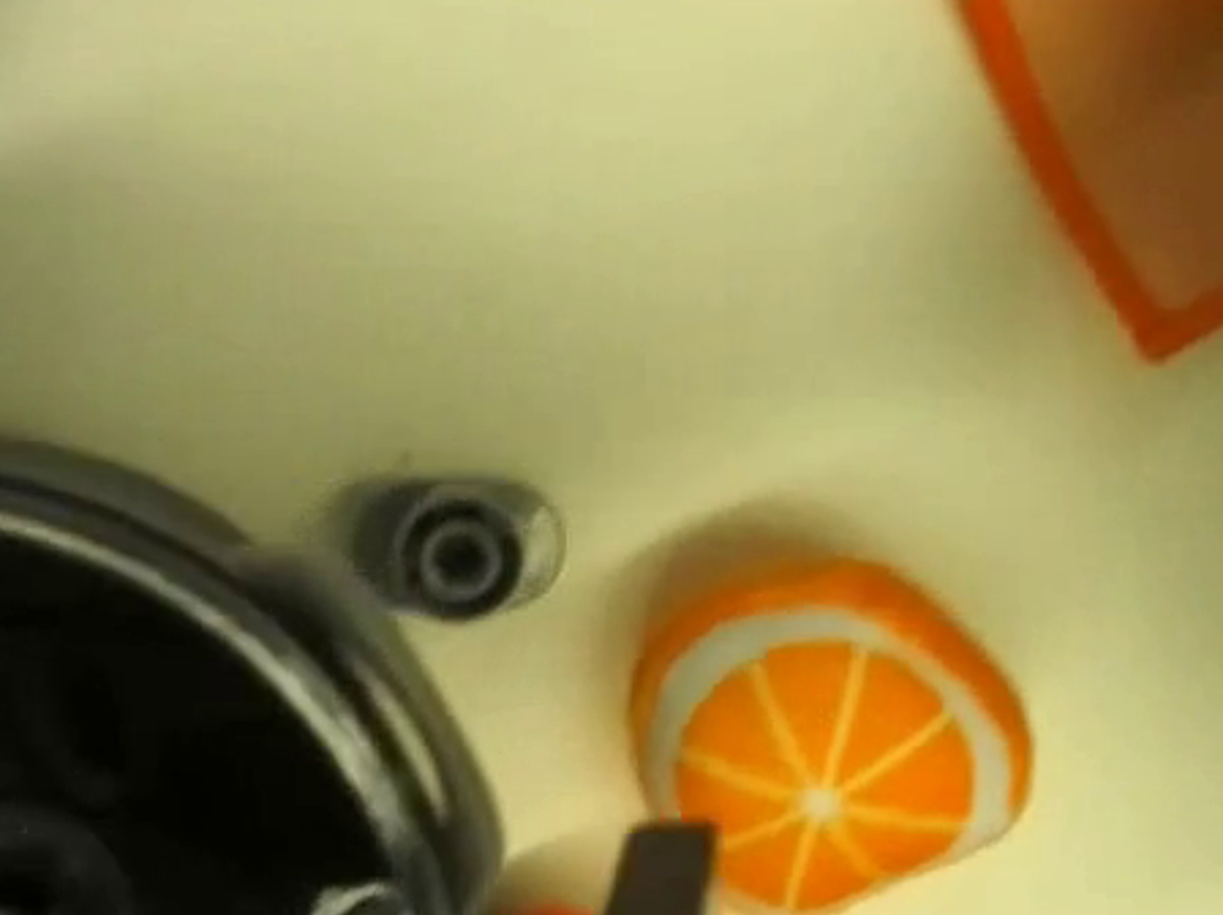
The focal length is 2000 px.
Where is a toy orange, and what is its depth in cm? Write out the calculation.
Location: (823, 709)
Edge pixels: (653, 801), (990, 660)
Span in pixels = √((990 - 653)² + (801 - 660)²) = 365 px
True span ≈ 5.3 cm
Distance from the camera = focal length · true span / span in pixels = 2000 · 5.3 / 365 = 29.0 cm
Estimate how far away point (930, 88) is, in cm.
30.0
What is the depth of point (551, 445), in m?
0.302
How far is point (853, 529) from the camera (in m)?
0.316
